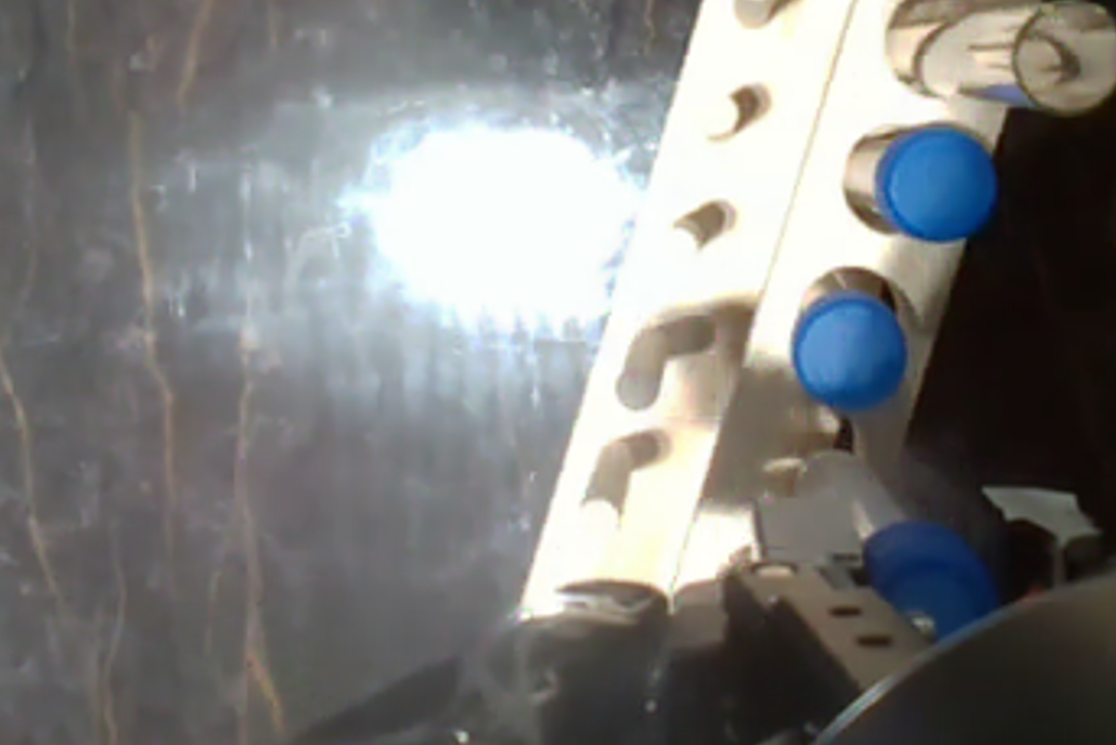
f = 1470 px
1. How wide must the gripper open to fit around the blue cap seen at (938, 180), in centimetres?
Maybe 2.1 cm.
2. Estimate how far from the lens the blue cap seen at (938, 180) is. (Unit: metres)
It's roughly 0.261 m from the lens.
